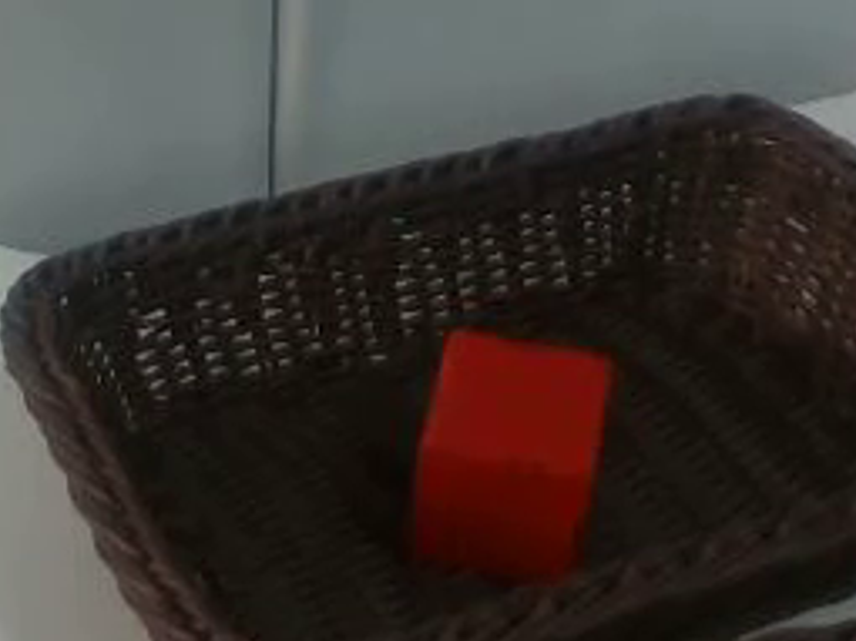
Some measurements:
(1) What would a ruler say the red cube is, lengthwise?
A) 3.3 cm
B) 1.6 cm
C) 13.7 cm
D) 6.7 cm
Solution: D)
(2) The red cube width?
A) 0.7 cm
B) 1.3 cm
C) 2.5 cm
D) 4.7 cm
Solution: D)
